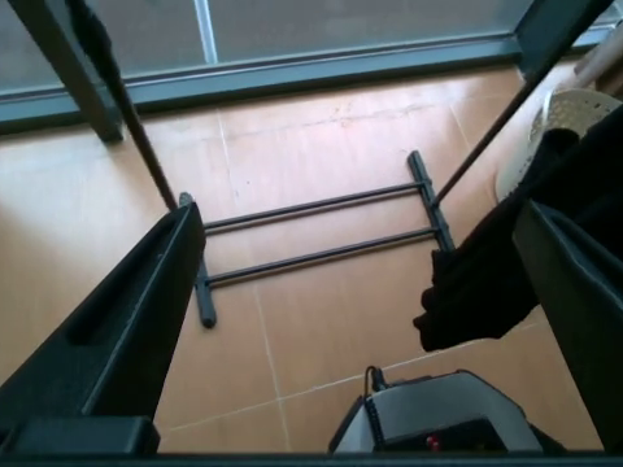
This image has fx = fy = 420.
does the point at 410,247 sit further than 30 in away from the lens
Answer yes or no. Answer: yes
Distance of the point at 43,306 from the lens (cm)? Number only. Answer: 113.3
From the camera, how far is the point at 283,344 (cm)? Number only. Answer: 114.5
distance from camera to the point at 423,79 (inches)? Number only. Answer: 59.7
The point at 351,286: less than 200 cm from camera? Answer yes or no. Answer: yes
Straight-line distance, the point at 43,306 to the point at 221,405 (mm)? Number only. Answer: 534
